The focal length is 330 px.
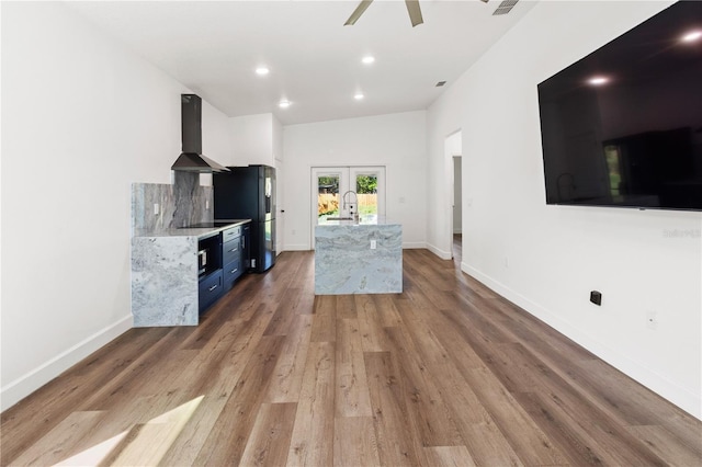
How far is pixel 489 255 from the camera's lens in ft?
14.6

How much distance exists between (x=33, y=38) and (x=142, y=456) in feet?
8.76

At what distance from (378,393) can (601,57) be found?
263 centimetres

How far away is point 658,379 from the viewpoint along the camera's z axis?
2072 mm

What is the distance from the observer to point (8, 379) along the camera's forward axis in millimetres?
2023

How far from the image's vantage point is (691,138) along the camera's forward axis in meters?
1.69

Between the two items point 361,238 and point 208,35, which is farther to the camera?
point 361,238

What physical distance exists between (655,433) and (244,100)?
5.78 metres

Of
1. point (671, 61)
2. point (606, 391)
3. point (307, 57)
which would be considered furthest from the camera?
point (307, 57)

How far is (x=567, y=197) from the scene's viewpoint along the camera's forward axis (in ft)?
8.83

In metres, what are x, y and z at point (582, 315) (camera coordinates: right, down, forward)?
(1.91, 0.67, 2.74)

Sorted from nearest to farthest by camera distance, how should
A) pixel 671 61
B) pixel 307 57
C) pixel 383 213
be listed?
pixel 671 61 < pixel 307 57 < pixel 383 213

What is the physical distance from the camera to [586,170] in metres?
2.45

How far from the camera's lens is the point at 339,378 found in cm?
227

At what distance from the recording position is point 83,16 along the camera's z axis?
2633 mm

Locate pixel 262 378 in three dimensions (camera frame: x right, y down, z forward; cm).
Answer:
(-60, 99, 228)

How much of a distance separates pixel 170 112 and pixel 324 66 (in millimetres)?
1940

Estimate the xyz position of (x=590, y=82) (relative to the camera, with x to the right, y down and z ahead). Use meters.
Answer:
(1.67, -1.05, 2.32)

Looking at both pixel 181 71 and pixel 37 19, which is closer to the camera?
pixel 37 19

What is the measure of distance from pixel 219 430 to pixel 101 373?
1268mm

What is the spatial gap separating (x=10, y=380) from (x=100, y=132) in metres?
1.93

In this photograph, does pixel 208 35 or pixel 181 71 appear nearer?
pixel 208 35

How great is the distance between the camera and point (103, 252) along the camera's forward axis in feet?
9.43
